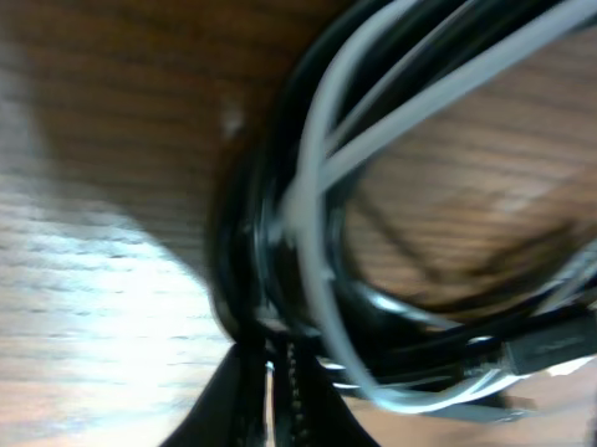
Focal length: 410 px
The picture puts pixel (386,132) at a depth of 72mm.
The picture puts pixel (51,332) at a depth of 89mm.
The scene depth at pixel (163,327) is 96mm.
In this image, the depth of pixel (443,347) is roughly 108mm.
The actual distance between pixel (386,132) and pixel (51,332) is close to 85mm.
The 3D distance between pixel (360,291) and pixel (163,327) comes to 48mm.
